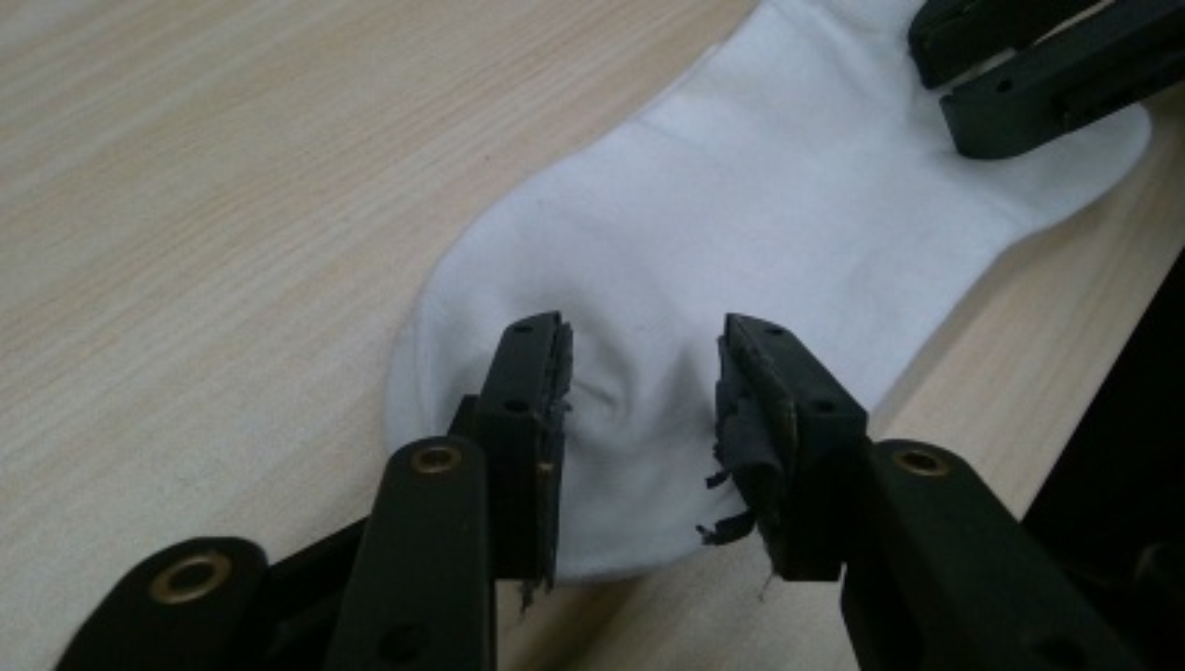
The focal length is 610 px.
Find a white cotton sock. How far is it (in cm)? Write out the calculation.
Pixel: (778, 202)
Opposite edges: (636, 115), (867, 406)
Apparent size = √((867 - 636)² + (406 - 115)²) = 372 px
Real size ≈ 8.4 cm
Distance from the camera = focal length × real size / apparent size = 610 × 8.4 / 372 = 13.8 cm
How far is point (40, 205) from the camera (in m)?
0.12
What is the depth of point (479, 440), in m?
0.07
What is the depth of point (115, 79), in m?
0.14
